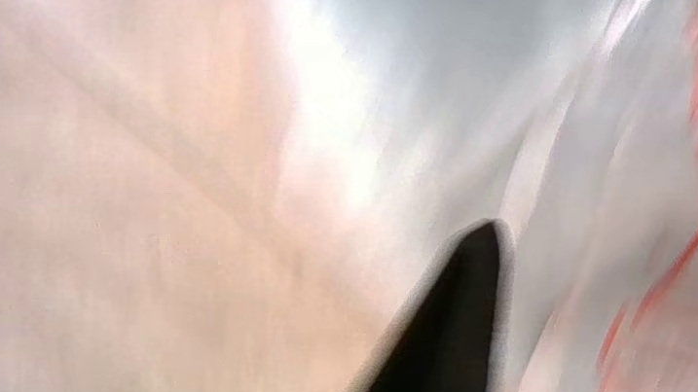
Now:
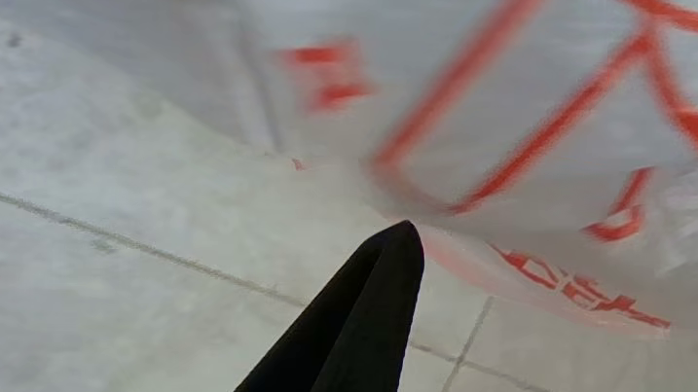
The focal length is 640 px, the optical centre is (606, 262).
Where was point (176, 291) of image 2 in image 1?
[339, 307]
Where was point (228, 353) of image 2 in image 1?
[353, 358]
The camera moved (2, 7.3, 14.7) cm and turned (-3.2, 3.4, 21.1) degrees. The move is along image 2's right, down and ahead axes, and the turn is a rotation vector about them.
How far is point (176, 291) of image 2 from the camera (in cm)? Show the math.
In image 1: (339, 307)
Lens distortion: small
Without the rotation = (339, 307) rotated by (3.2, -3.4, -21.1) degrees = (325, 374)
Shift in x = 325 - 176 = 149 px
Pixels from centre = 325 - 606 = -281 px
Depth = (focal length · move right - pixels from centre · move ahead) / shift = (640 · 2 - (-281) · 14.7) / 149 = (1280 - (-4130.7)) / 149 = 5410.7 / 149 = 36.3 cm
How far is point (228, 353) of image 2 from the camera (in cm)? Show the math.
In image 1: (353, 358)
Lens distortion: small
Without the rotation = (353, 358) rotated by (3.2, -3.4, -21.1) degrees = (358, 417)
Shift in x = 358 - 228 = 130 px
Pixels from centre = 358 - 606 = -248 px
Depth = (focal length · move right - pixels from centre · move ahead) / shift = (640 · 2 - (-248) · 14.7) / 130 = (1280 - (-3645.6)) / 130 = 4925.6 / 130 = 37.9 cm
